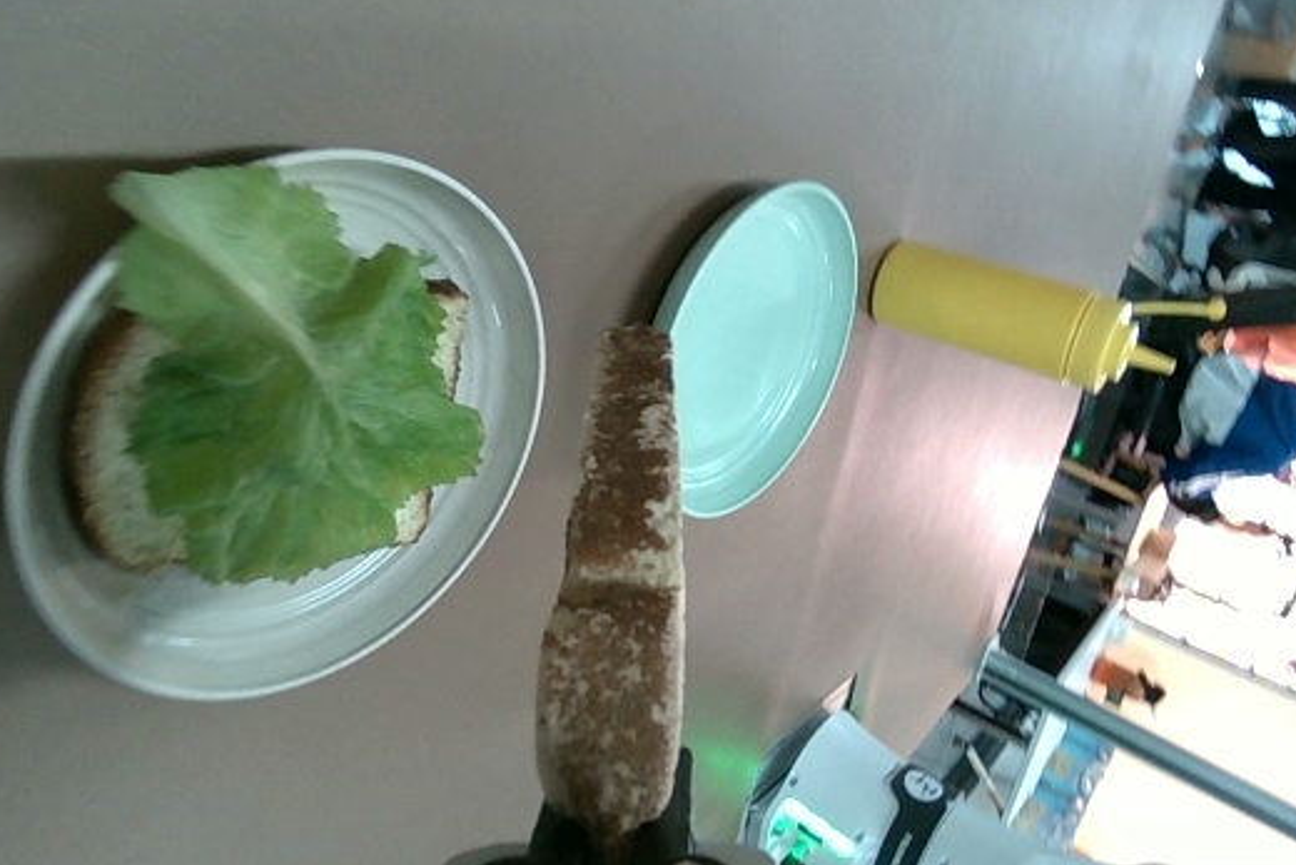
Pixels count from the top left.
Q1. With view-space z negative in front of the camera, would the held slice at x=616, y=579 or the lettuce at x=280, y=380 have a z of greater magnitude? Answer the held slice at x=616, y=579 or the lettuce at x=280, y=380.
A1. The lettuce

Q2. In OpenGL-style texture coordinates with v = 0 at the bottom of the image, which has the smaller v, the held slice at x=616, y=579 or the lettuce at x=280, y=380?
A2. The held slice

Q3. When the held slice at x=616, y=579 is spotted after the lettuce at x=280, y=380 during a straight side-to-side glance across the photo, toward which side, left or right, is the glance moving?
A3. Right

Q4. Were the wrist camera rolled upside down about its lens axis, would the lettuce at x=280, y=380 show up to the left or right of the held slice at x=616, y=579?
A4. Right

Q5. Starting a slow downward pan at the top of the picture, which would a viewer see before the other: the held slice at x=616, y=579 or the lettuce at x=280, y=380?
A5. The lettuce

